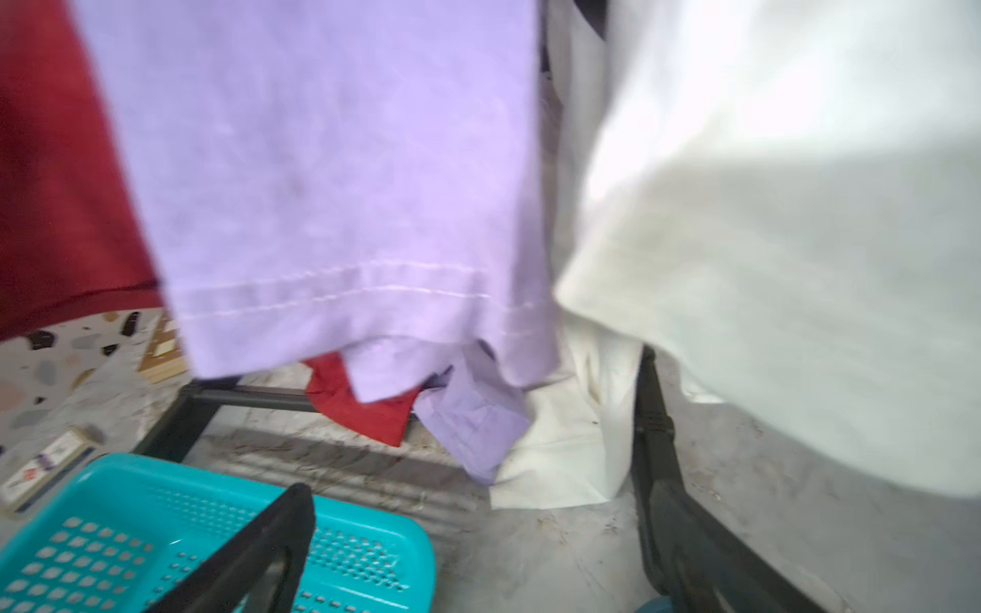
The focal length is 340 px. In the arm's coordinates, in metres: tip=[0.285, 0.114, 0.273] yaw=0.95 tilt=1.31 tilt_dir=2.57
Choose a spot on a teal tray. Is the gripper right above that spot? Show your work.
Teal tray: pixel (141, 518)
Where the gripper would land: below the picture
Error right in the picture ~ -0.369 m
Error up in the picture ~ 0.078 m
Picture right, in the arm's axes = (cos(yaw), sin(yaw)) = (cos(0.95), sin(0.95)) = (0.582, 0.813)
Picture up, in the arm's axes = (-sin(yaw), cos(yaw)) = (-0.813, 0.582)
Move = error right * picture right + error up * picture up = -0.369 * (0.582, 0.813) + 0.078 * (-0.813, 0.582) = (-0.278, -0.255) m
New position = tip + move = (0.285, 0.114) + (-0.278, -0.255) = (0.007, -0.141) m
Length of the move = sqrt((-0.278)**2 + (-0.255)**2) = 0.377 m
Lined up (within 0.02 m)? 0.377 >= 0.02, so no
